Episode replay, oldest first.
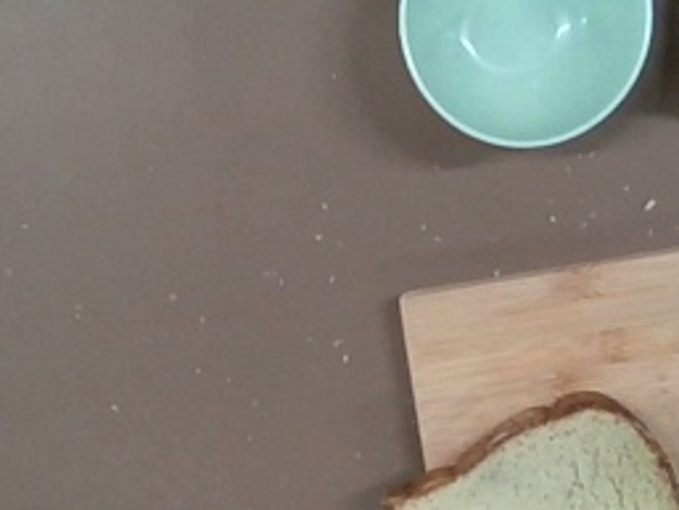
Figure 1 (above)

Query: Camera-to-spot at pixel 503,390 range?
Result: 550 mm.
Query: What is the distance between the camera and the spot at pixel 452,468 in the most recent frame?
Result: 548 mm.
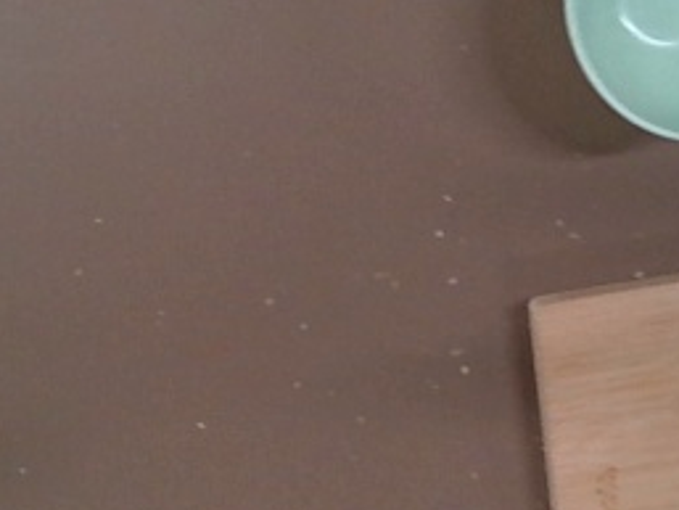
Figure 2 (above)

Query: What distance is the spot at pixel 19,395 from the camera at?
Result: 498 mm.
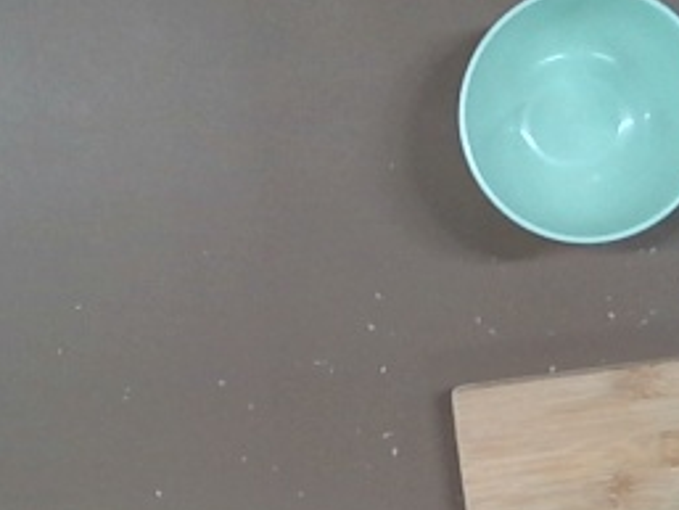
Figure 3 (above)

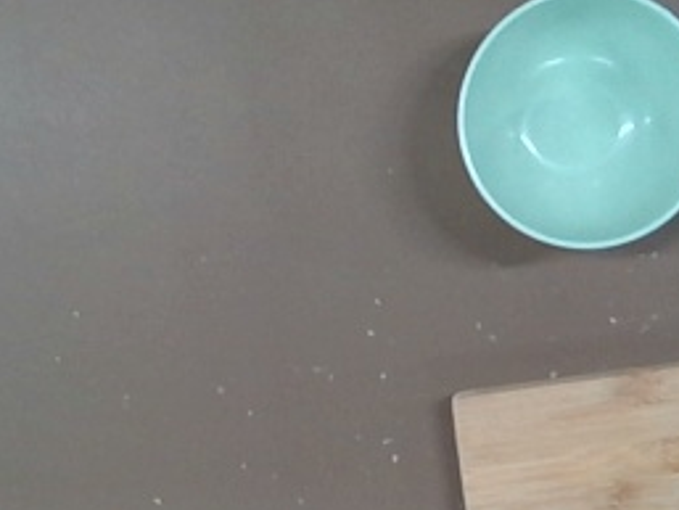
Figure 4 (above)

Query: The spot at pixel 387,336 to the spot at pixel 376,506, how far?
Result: 92 mm.
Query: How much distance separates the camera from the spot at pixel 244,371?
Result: 548 mm.
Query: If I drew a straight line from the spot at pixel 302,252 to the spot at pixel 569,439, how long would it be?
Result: 169 mm.
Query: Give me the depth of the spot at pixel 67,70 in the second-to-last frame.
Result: 549 mm.
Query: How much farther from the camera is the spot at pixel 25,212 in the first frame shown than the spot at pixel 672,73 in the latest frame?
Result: 81 mm.
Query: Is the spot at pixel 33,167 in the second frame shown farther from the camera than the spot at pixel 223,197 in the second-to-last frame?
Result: Nope.
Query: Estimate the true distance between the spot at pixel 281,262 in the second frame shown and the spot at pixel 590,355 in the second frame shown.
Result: 152 mm.
